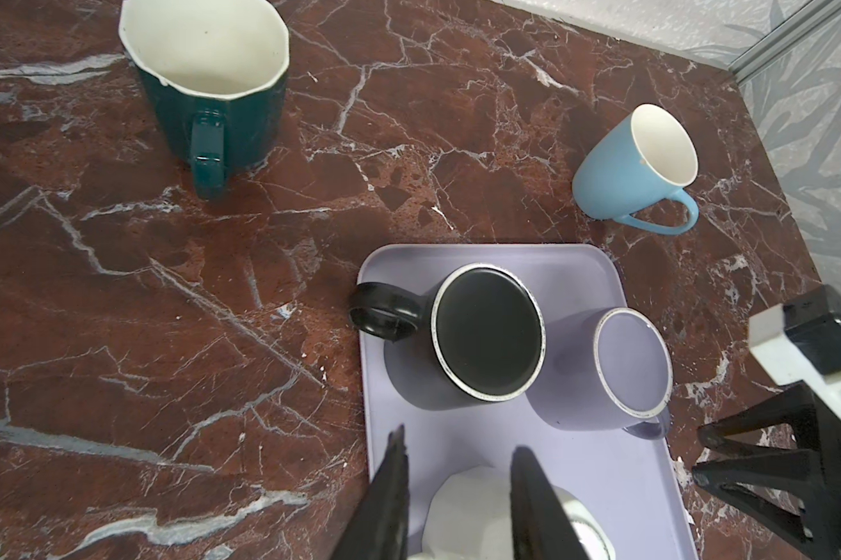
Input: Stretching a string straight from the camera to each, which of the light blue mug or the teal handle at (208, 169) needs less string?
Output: the teal handle
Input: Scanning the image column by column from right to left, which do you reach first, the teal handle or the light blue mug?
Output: the light blue mug
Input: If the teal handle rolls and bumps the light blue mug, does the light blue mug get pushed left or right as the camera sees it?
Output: right
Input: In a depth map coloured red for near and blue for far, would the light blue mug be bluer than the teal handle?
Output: yes
